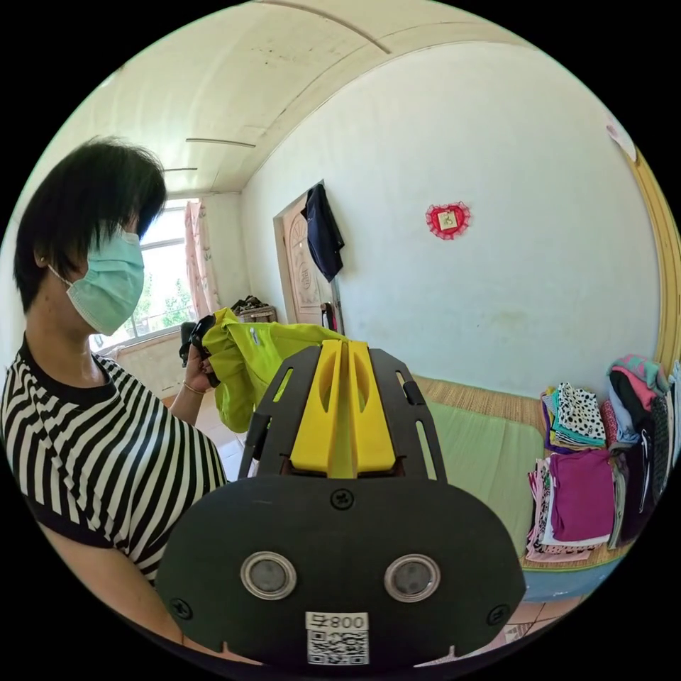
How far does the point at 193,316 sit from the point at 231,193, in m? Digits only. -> 2.16
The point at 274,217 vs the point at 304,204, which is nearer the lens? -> point at 304,204
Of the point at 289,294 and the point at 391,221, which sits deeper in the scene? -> point at 289,294
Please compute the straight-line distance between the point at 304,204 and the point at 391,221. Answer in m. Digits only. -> 1.09
